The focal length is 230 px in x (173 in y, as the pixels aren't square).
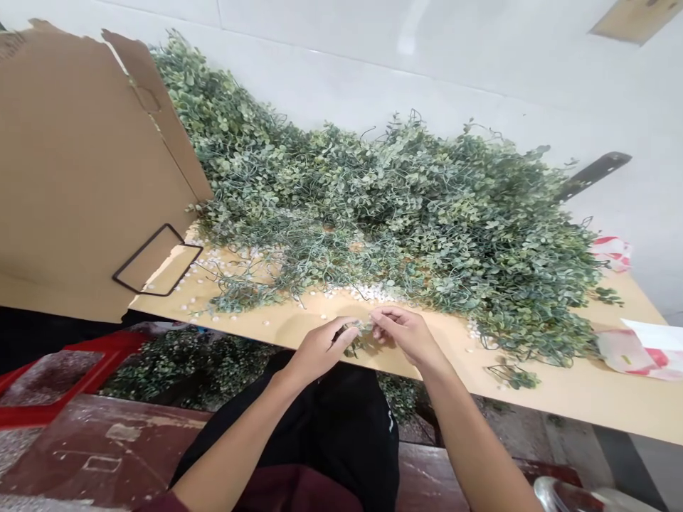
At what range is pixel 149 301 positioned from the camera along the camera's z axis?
0.382m

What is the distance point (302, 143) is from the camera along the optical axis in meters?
0.549

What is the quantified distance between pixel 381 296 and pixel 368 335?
114 mm

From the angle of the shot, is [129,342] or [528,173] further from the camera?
[129,342]

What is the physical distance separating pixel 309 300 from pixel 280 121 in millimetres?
565

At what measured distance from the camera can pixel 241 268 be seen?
45.1 centimetres

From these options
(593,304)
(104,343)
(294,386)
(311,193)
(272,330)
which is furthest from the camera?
(104,343)

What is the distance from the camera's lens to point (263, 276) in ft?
1.453

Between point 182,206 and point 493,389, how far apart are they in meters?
0.721

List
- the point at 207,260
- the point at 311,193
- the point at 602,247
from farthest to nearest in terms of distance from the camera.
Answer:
the point at 602,247
the point at 311,193
the point at 207,260

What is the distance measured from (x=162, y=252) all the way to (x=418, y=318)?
0.496 meters

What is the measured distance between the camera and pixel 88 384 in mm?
723

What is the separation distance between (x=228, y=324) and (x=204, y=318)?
1.67 inches

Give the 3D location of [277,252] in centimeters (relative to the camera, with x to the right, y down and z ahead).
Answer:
(-14.1, -1.0, 48.9)

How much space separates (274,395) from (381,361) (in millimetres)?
183

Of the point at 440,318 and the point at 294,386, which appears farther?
the point at 440,318

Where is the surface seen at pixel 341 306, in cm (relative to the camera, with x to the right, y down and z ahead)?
(-0.1, 13.1, 43.5)

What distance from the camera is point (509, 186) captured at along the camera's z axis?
0.495 m

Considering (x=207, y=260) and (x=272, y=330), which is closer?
(x=272, y=330)

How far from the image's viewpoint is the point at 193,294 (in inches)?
15.73

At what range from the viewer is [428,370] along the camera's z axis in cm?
32.9

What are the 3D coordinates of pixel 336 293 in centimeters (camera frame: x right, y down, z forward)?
(-1.2, 10.1, 45.4)

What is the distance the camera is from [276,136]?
1.767ft
